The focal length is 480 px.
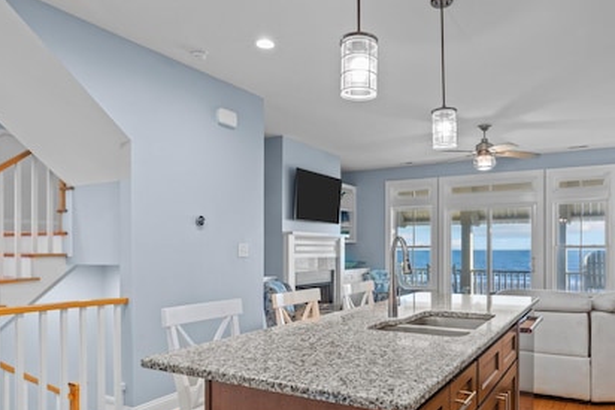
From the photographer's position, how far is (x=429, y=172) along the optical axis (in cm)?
810

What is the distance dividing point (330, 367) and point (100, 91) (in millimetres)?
2681

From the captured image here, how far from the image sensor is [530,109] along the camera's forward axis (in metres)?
4.87

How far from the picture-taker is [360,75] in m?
1.93

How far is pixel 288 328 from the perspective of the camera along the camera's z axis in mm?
1923

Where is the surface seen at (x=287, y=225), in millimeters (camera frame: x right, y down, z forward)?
(-243, 281, 6305)

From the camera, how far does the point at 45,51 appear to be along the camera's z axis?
3052 millimetres

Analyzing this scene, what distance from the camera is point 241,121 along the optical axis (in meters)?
4.38

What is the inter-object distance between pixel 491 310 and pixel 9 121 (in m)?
3.40

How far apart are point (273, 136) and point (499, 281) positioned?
163 inches

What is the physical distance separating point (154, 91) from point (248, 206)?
1213 millimetres

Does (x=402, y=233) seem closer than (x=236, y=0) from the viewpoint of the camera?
No

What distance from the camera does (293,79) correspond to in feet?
13.8

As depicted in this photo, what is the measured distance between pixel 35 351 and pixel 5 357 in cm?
22

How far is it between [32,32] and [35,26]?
0.14 feet

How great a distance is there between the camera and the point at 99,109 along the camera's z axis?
3293mm

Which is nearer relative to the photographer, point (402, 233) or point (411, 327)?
point (411, 327)

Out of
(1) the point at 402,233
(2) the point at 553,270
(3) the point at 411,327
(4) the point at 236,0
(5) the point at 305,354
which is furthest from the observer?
(1) the point at 402,233

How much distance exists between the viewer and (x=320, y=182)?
266 inches

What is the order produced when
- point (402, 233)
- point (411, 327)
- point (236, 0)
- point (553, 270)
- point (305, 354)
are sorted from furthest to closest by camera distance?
point (402, 233) → point (553, 270) → point (236, 0) → point (411, 327) → point (305, 354)

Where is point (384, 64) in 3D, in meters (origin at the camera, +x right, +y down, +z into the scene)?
(0.61, -1.08, 3.83)

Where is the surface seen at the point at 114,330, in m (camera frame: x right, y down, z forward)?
(-1.26, 0.83, 3.27)

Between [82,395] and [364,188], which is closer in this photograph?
[82,395]
